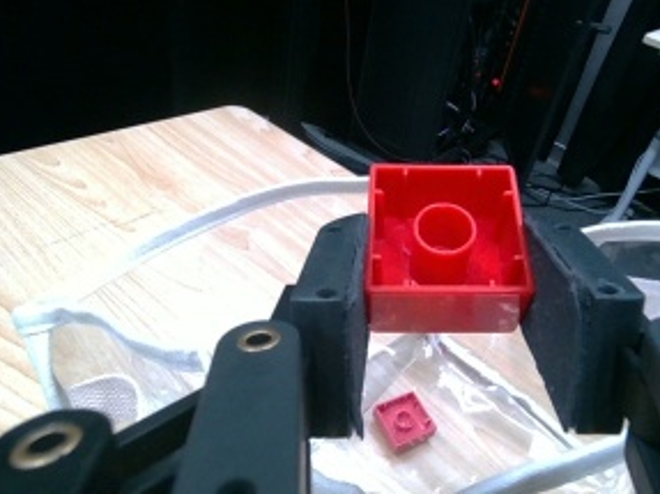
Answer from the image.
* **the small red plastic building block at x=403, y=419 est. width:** 0.03 m.
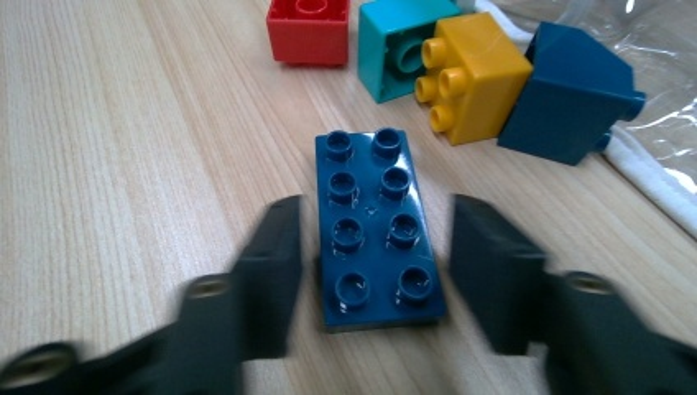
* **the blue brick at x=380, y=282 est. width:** 0.03 m.
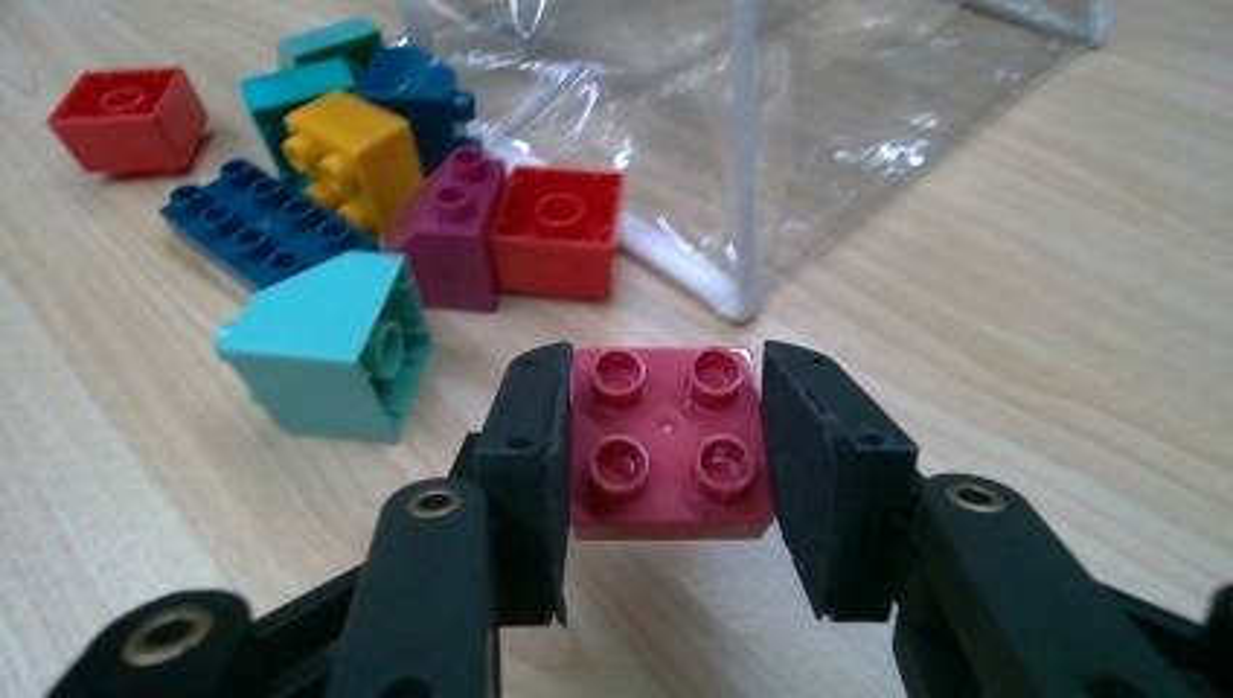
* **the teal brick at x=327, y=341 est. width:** 0.05 m.
